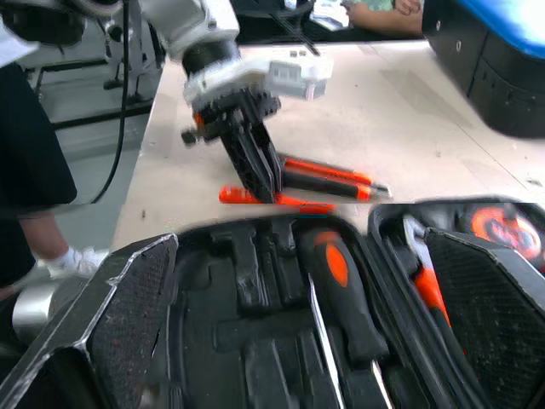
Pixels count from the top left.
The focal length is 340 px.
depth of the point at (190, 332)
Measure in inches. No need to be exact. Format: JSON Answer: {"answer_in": 8}
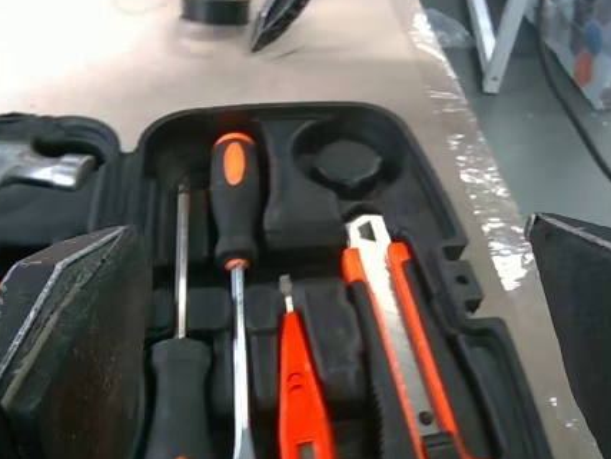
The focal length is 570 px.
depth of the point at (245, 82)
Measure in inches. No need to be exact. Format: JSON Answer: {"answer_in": 13}
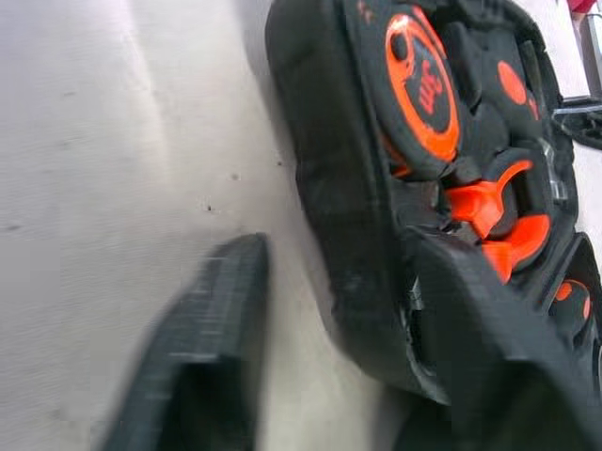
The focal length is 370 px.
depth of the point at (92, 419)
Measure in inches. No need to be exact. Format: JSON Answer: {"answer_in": 3}
